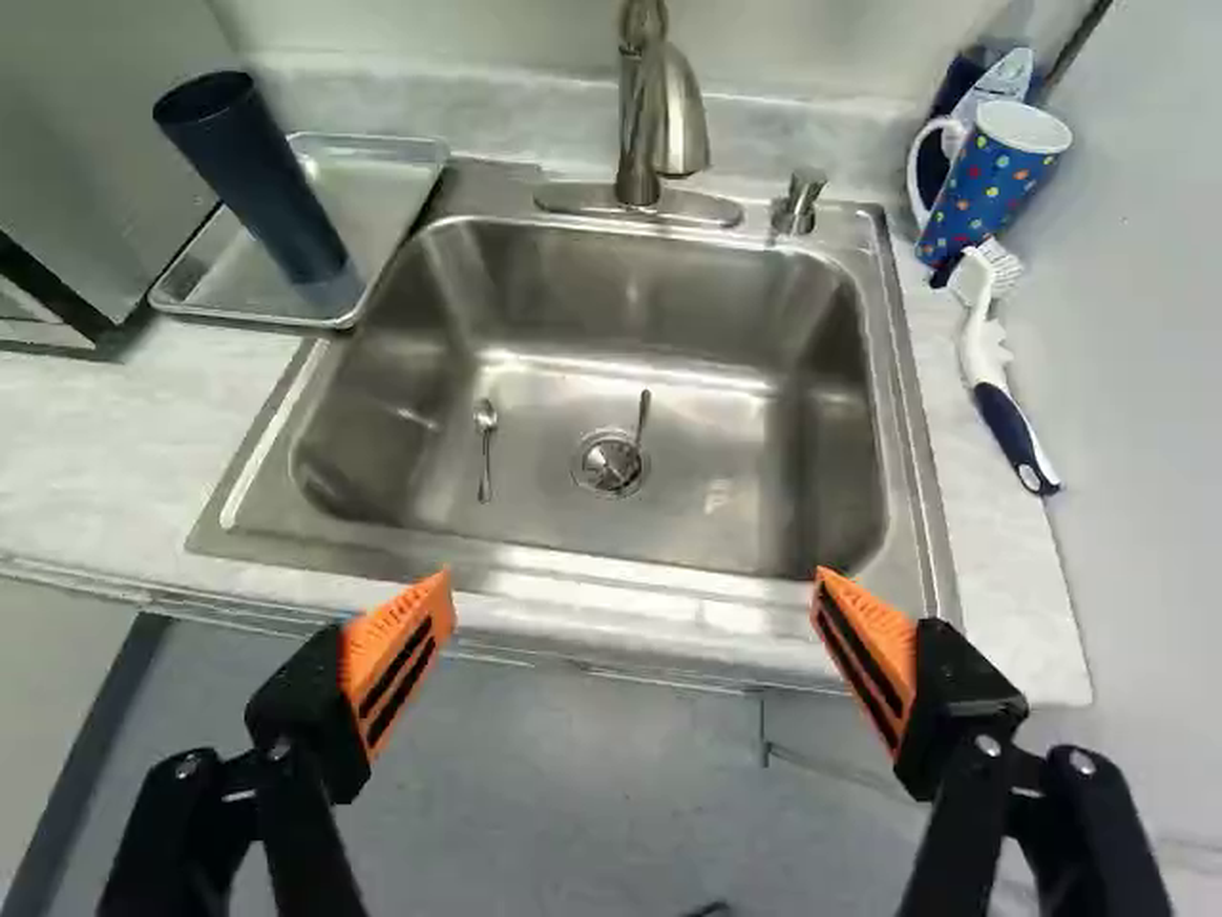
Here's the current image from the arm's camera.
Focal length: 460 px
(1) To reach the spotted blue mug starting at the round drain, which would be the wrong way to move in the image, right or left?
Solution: Left
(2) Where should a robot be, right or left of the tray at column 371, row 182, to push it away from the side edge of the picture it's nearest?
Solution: Left
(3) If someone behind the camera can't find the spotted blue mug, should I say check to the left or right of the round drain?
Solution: Right
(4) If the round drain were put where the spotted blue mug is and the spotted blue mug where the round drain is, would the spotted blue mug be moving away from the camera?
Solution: Yes
